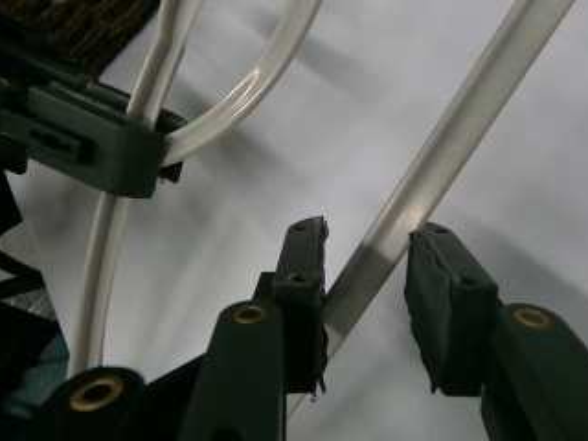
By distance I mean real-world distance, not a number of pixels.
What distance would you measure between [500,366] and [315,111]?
135 millimetres

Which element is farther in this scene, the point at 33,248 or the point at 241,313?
the point at 33,248

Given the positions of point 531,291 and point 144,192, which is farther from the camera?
point 144,192

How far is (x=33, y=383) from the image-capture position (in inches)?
14.59

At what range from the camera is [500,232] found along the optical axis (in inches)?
4.70

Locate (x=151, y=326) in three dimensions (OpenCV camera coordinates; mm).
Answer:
(-61, 46, 178)

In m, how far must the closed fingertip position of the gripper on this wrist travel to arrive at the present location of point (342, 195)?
0.04

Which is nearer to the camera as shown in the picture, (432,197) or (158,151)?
(432,197)

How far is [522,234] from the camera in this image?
0.12m

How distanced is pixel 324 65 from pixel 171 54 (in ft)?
0.26

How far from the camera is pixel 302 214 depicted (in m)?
0.16

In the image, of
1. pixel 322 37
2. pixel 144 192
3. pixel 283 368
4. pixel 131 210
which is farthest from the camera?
pixel 131 210

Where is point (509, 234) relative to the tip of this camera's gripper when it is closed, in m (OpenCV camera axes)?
(0.048, -0.002, 0.007)

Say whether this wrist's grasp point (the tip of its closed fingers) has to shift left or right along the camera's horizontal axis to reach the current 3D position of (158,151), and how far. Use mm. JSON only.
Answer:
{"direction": "left", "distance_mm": 60}

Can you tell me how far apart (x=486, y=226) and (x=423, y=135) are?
0.04 m

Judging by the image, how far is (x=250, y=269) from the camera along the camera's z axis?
162 mm

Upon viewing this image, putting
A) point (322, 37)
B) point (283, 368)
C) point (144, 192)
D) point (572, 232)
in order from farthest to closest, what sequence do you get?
point (322, 37), point (144, 192), point (572, 232), point (283, 368)

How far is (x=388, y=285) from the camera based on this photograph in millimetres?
131

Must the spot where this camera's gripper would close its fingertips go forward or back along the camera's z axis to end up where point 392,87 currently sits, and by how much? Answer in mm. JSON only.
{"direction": "forward", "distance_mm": 47}

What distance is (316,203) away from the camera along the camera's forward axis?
6.20 inches

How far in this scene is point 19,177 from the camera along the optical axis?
281 mm

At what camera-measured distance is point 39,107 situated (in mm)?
123

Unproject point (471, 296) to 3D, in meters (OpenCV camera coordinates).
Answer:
(0.031, 0.013, 0.066)

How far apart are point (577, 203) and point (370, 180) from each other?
0.221 feet

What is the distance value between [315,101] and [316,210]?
53 mm

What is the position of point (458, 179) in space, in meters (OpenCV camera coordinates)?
(0.056, -0.014, 0.132)
